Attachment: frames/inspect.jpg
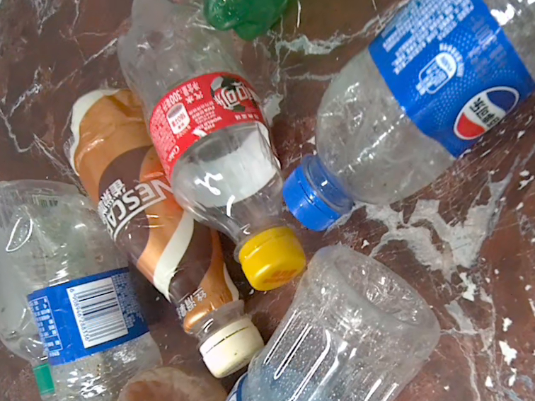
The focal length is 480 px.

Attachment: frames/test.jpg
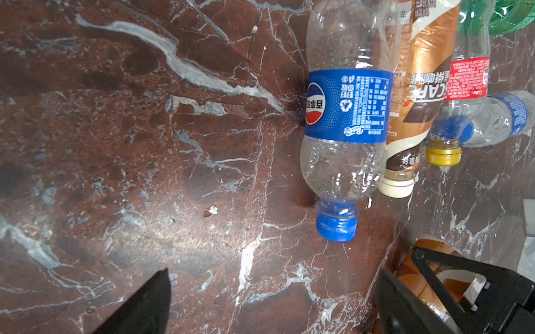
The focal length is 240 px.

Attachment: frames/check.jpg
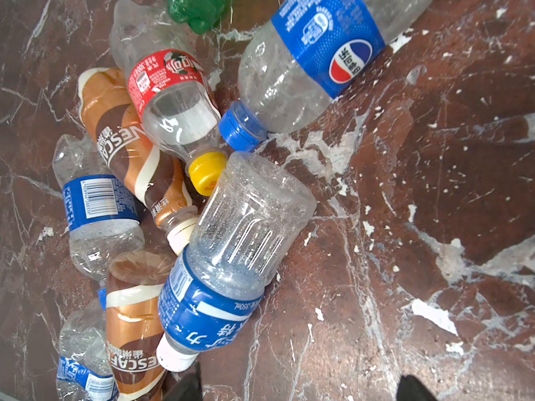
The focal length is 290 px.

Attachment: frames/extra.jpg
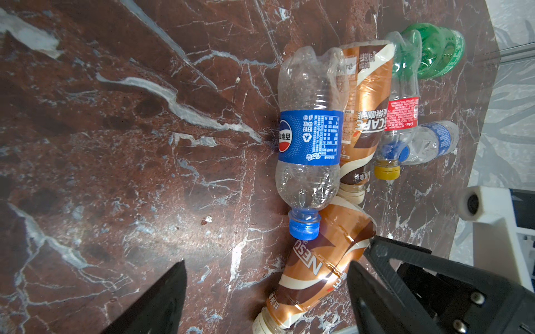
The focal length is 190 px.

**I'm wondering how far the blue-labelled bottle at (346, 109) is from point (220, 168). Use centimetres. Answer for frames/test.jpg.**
9.0cm.

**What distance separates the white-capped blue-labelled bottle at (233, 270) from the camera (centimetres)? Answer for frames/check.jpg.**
17.2cm.

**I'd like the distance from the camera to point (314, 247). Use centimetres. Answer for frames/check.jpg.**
20.5cm.

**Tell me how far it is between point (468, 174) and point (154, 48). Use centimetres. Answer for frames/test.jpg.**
43.4cm.

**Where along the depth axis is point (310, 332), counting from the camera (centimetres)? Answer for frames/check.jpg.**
20.2cm.

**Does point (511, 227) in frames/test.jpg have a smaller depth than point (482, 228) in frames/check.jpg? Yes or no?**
No.

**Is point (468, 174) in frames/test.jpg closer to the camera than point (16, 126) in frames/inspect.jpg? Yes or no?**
Yes.

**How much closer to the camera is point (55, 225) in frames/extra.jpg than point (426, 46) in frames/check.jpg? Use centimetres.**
5.2cm.

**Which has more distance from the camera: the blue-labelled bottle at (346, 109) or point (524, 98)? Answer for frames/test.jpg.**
Point (524, 98).

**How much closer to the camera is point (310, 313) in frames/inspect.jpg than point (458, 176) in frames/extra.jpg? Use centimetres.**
32.9cm.

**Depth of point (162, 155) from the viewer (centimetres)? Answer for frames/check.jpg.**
25.4cm.

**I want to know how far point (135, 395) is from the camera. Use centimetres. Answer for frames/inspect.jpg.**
25.3cm.

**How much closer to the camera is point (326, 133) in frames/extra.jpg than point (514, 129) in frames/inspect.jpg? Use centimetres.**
4.7cm.

